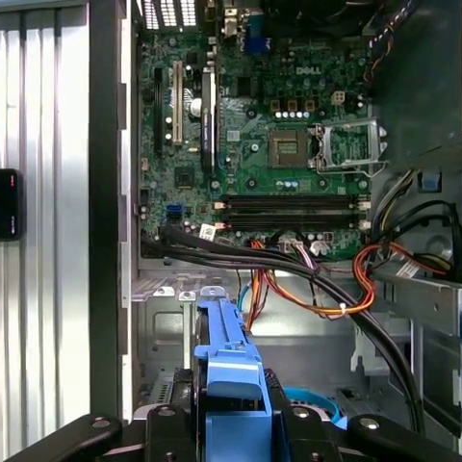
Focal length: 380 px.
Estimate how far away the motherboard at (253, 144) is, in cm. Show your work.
Actual size ≈ 21.0 cm
Edge pixels: (249, 239), (259, 39)
Size in the image = sqrt((259 - 249)^2 + (239 - 39)^2) = 200 px
Distance = focal length * actual size / size in the image = 380 * 21.0 / 200 = 39.9 cm
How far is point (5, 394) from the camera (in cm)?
42.9
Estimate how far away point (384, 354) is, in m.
0.30
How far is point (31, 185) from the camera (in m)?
0.43
